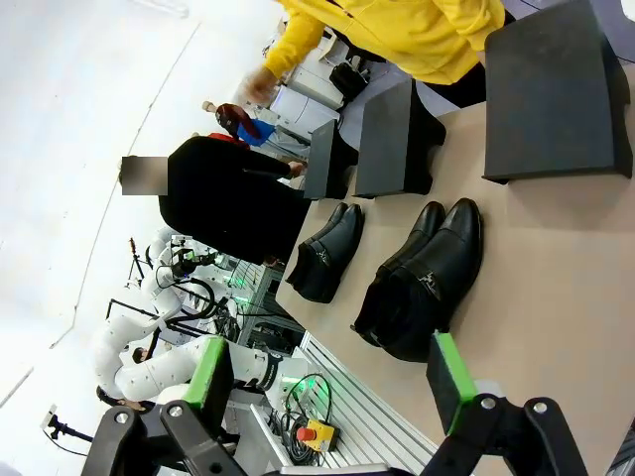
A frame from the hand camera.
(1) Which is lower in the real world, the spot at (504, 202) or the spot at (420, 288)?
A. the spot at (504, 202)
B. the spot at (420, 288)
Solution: A. the spot at (504, 202)
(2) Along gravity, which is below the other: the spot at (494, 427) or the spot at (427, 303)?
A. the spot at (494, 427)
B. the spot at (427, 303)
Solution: B. the spot at (427, 303)
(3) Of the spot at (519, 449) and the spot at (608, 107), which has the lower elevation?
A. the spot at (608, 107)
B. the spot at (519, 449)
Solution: A. the spot at (608, 107)
